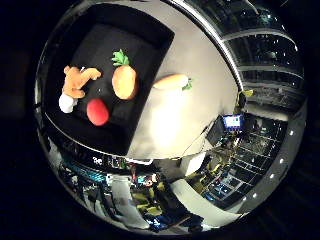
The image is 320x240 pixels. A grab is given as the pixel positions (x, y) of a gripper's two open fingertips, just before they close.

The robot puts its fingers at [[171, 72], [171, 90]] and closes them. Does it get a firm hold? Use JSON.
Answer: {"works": true}

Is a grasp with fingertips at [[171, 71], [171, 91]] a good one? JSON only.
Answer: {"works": true}

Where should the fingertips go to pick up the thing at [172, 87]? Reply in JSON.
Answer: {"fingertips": [[170, 72], [171, 91]]}

